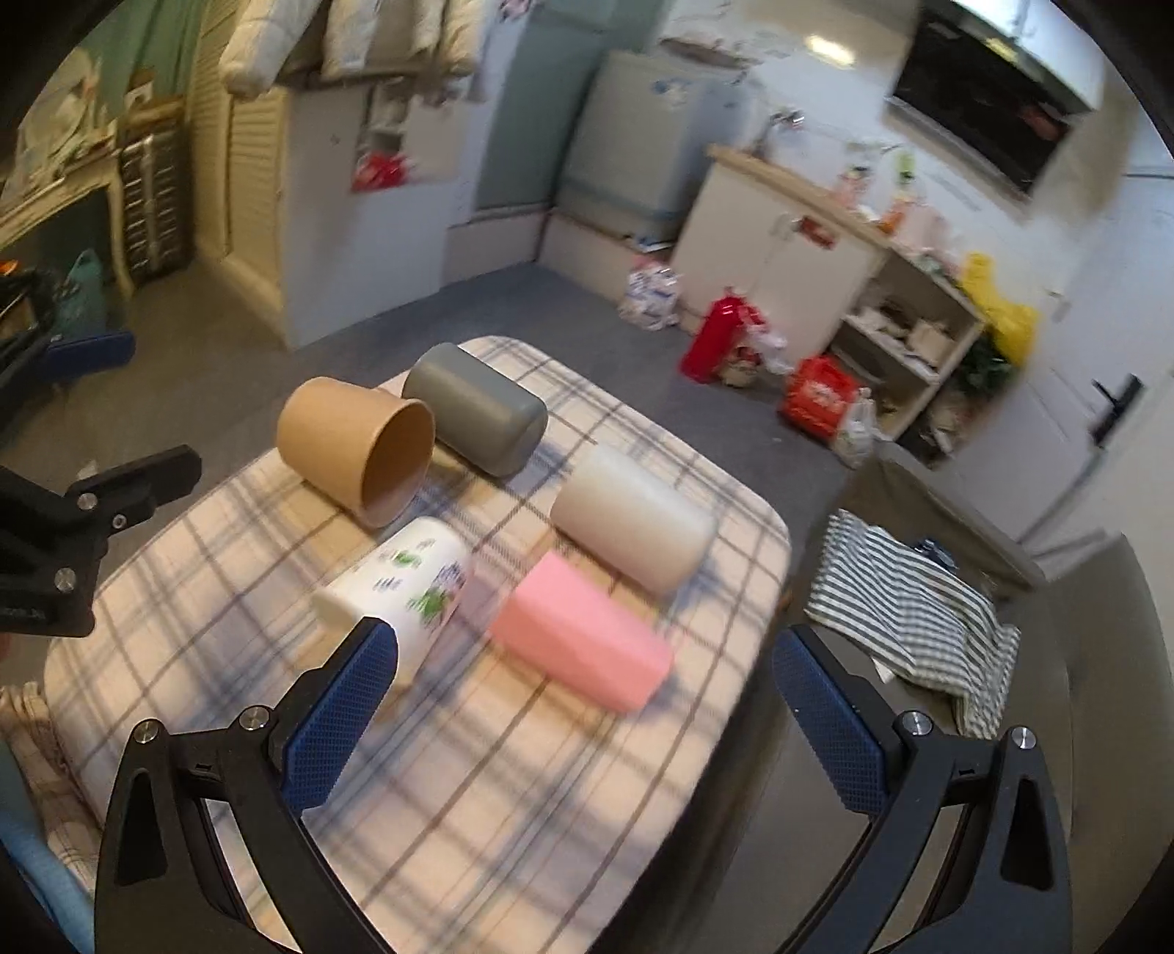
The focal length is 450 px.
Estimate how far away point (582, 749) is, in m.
0.24
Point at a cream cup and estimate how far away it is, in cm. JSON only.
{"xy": [632, 529], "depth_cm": 29.1}
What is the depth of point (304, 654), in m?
0.23
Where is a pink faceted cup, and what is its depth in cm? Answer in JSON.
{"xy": [580, 639], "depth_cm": 23.4}
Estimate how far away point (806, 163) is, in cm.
142.7
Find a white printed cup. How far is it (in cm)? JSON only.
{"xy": [404, 588], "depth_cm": 21.5}
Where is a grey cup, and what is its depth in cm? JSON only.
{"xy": [478, 419], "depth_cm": 31.5}
